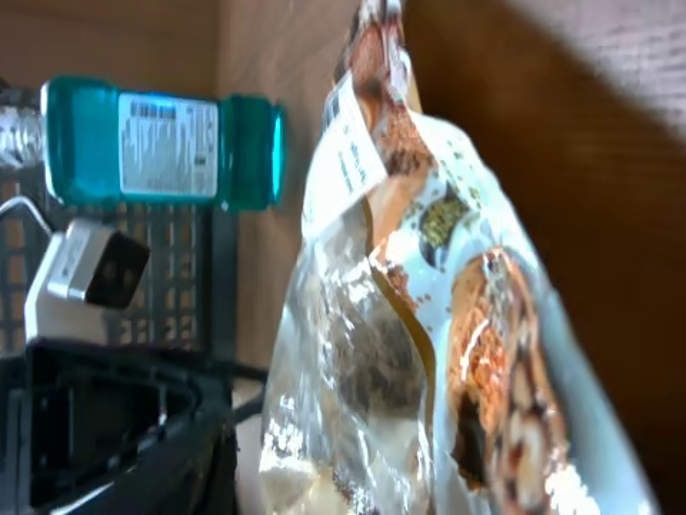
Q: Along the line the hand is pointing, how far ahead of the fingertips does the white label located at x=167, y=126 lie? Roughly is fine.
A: 20 cm forward.
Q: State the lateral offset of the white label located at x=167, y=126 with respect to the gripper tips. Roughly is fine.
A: Close to 11 cm left.
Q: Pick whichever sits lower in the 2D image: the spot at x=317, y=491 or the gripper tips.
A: In the 2D image, the spot at x=317, y=491 appears lower than the gripper tips.
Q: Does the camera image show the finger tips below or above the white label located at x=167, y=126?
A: In the camera image, the finger tips are below the white label located at x=167, y=126.
